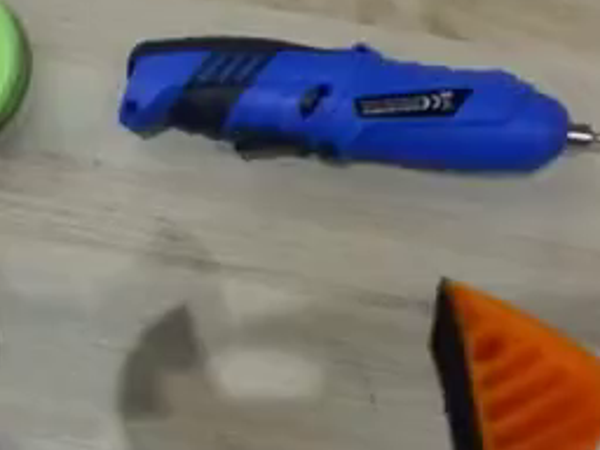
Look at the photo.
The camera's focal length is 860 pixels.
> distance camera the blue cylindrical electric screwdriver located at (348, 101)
Somewhere near 38.9 centimetres.
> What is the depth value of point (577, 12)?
The depth is 44.8 centimetres.
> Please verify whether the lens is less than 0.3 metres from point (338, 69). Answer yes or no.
no
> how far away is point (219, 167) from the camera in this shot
42.4 centimetres, roughly.
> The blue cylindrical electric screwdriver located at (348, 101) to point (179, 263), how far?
Roughly 11.2 centimetres in a straight line.
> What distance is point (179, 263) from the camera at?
Its depth is about 41.6 centimetres.
